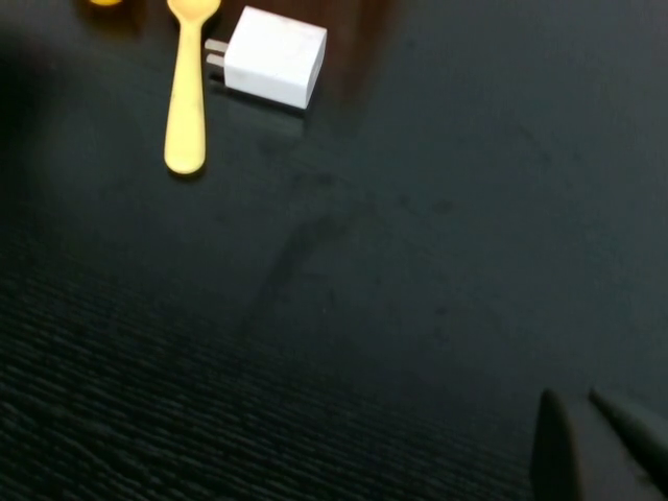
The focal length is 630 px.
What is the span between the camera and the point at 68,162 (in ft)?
1.203

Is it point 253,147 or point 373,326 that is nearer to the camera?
point 373,326

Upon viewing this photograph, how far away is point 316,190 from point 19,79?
0.625ft

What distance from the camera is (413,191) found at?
15.49 inches

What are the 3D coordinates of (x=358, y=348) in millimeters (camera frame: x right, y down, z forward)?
(14, 46, 346)

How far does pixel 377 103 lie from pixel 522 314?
16.5cm

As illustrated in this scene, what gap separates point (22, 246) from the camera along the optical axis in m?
0.342

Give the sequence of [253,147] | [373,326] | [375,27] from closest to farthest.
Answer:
[373,326] < [253,147] < [375,27]

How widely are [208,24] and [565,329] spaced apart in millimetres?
299

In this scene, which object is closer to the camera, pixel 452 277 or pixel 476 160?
pixel 452 277

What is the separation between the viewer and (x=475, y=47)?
17.76 inches

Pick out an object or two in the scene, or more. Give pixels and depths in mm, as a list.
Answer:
- yellow spoon (186, 84): 388 mm

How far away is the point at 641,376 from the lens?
363mm

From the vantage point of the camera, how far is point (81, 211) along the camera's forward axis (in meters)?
0.355

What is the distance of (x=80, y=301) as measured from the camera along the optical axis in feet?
1.098

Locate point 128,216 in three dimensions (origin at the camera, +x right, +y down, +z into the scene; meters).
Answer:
(-0.114, -0.027, 0.358)

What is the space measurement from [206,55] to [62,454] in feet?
0.834

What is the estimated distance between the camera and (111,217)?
0.356 meters
